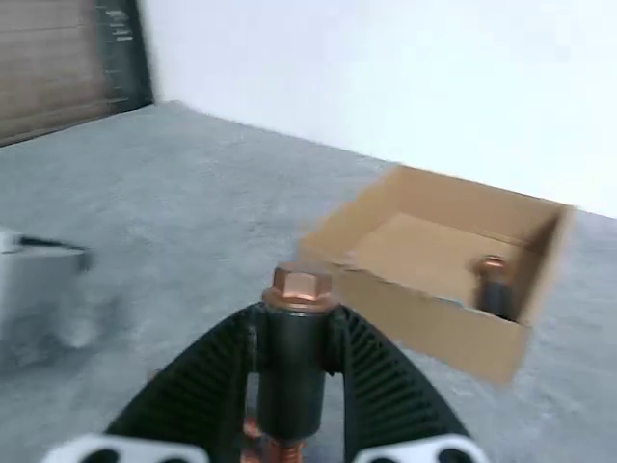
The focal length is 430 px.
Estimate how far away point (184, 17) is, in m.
0.629
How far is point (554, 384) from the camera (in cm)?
25.1
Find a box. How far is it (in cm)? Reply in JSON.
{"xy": [401, 248], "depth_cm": 36.5}
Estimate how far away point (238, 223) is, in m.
0.407
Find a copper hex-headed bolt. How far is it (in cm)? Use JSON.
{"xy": [301, 288], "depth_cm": 11.1}
